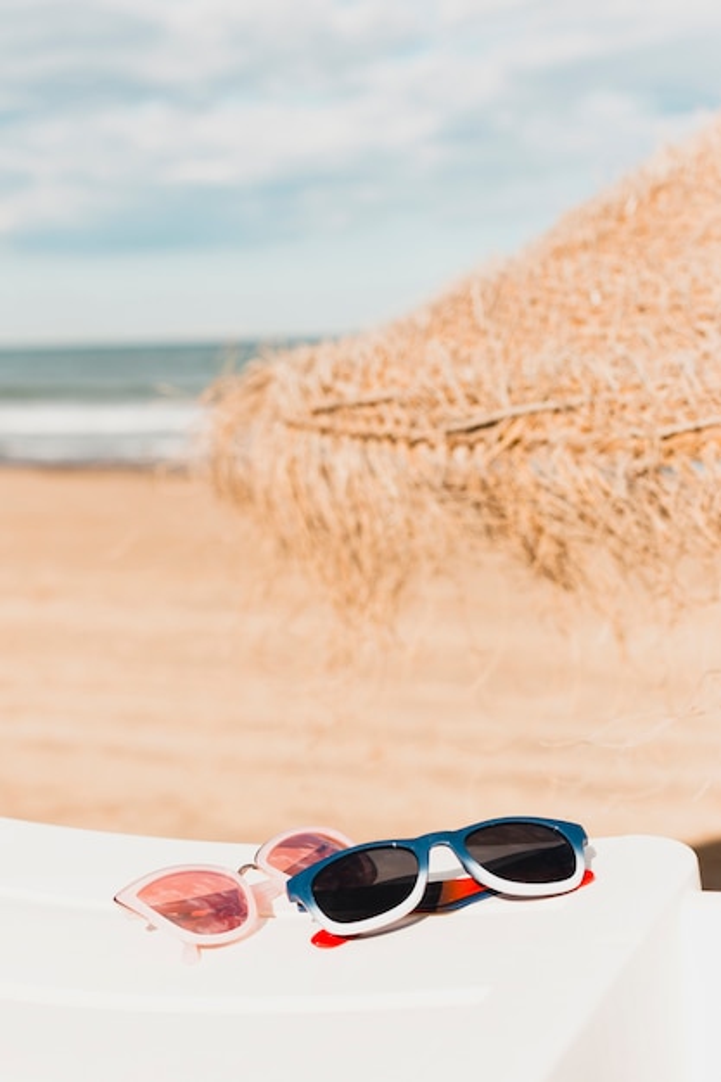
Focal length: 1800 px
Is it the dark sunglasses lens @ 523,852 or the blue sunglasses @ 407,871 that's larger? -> blue sunglasses
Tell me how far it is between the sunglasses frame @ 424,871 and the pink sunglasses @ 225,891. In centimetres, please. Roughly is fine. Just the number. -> 9
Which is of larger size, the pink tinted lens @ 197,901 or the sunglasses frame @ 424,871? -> sunglasses frame
